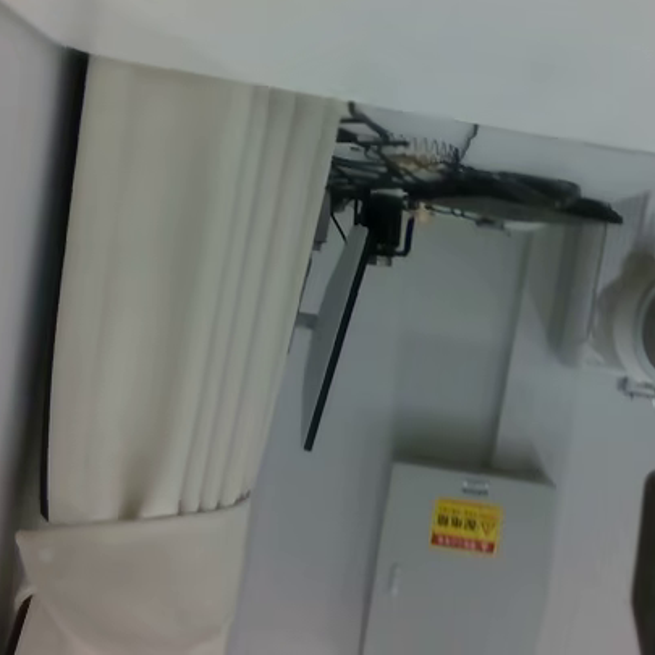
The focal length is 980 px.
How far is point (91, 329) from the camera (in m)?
0.521
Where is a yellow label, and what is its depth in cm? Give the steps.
Location: (464, 526)
Edges: (433, 521), (498, 531)
Size in pixels = √((498 − 433)² + (531 − 521)²) = 66 px
True size ≈ 16.6 cm
Depth = focal length × true size / size in pixels = 980 × 16.6 / 66 = 246.5 cm
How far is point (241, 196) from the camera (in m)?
0.546
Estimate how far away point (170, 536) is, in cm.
58.8
